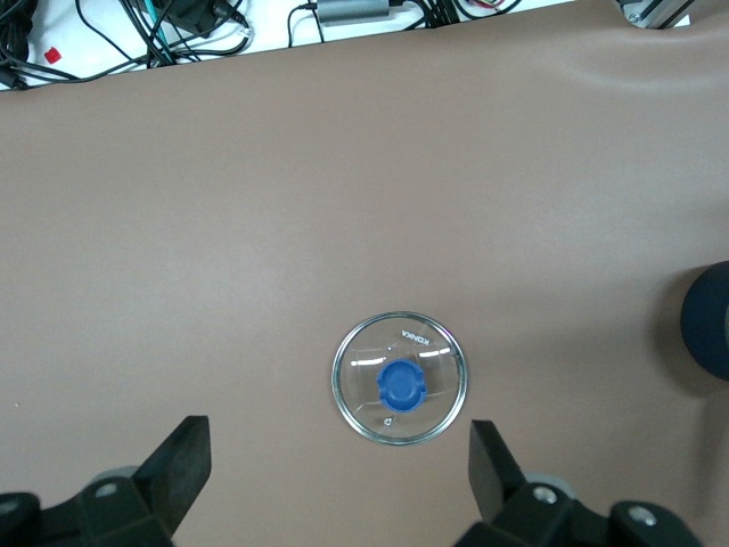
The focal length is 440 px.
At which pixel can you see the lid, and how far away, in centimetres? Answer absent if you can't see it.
(400, 377), 52.3 cm
